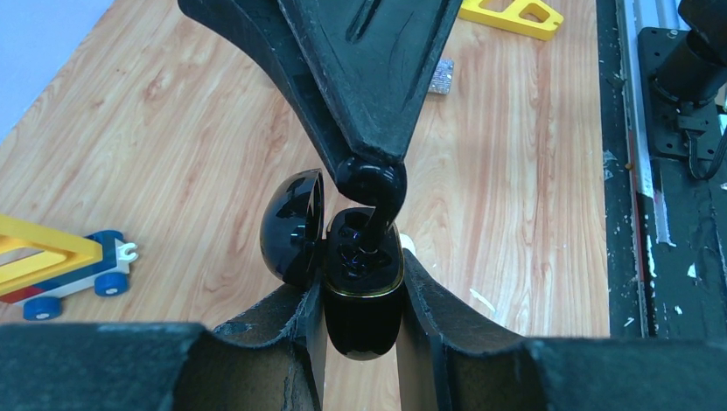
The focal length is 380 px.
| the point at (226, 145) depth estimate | 44.6 cm. |
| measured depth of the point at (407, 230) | 38.4 cm. |
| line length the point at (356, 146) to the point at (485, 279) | 30.3 cm. |
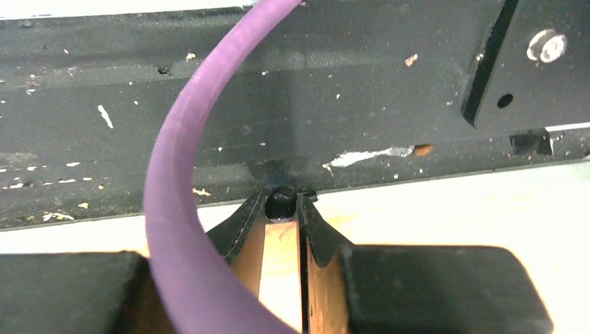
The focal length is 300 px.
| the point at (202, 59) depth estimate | 9.8 cm. |
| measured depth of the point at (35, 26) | 8.5 cm. |
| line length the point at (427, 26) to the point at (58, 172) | 14.6 cm. |
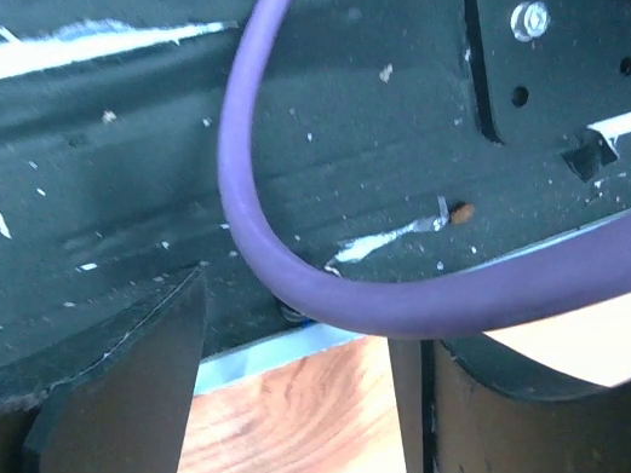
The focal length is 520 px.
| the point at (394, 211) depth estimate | 17.8 cm. |
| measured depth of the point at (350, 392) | 17.3 cm. |
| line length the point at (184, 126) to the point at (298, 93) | 3.2 cm. |
